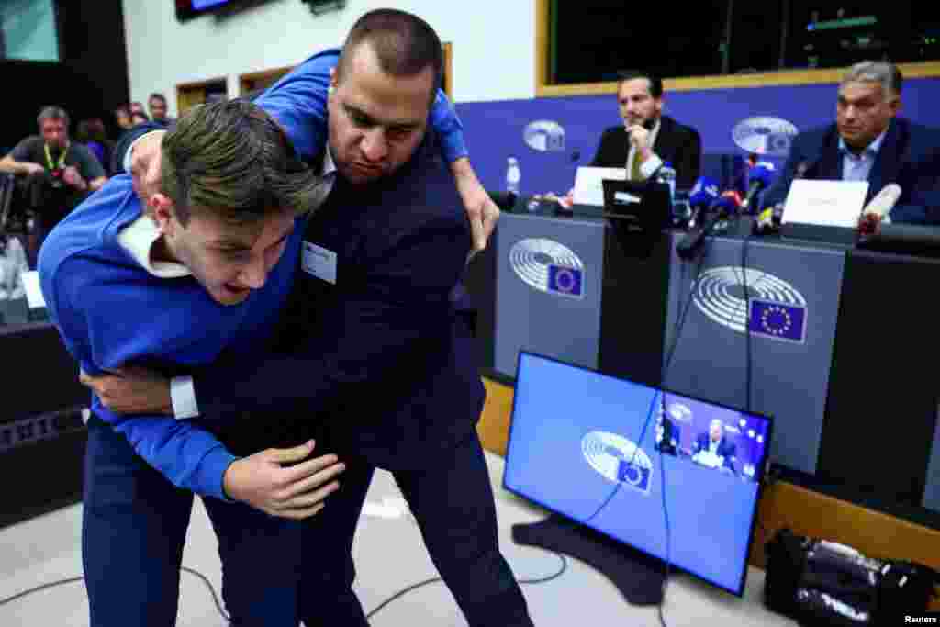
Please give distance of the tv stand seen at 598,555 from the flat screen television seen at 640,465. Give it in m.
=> They're about 0.39 meters apart.
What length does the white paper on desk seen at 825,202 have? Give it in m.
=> I'd say 0.27 meters.
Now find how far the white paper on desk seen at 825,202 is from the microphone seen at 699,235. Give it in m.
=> Straight line: 0.42 meters.
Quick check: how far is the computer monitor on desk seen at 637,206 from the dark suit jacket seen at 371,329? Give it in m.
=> Looks like 1.54 meters.
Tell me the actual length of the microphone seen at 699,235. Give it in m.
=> Around 0.30 meters long.
